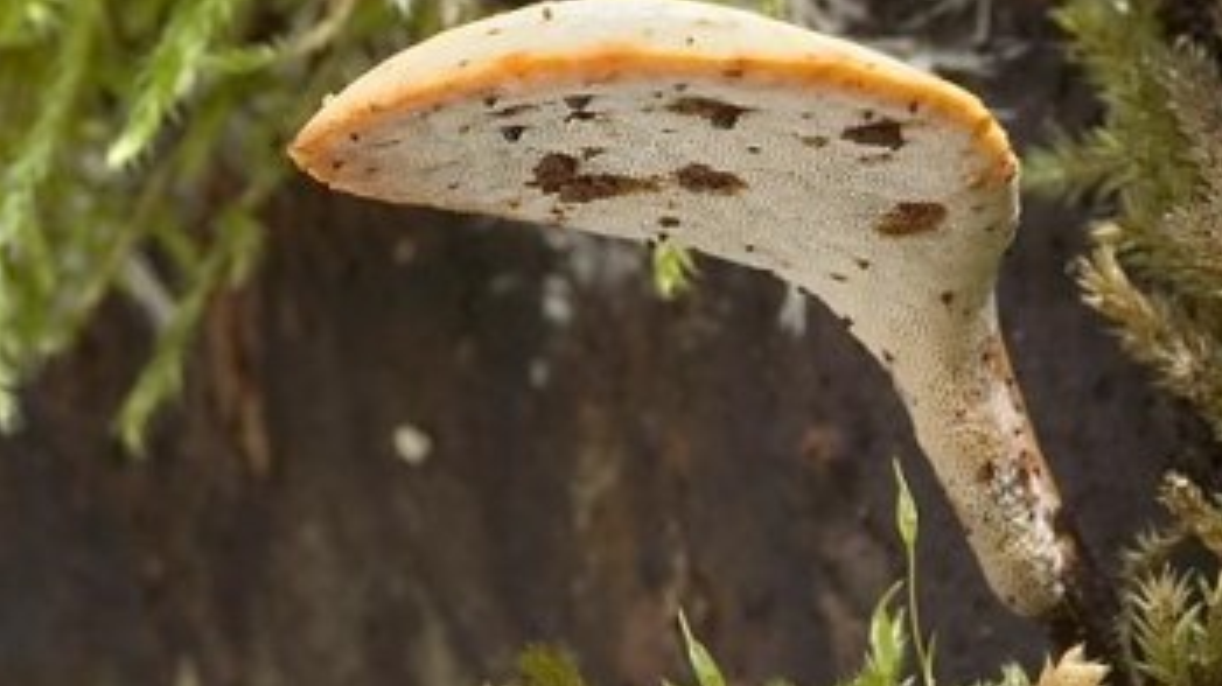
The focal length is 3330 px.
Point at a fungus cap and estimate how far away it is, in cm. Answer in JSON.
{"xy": [747, 197], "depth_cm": 13.9}
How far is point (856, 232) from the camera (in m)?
0.14
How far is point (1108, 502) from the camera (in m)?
0.17
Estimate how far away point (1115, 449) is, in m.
0.17
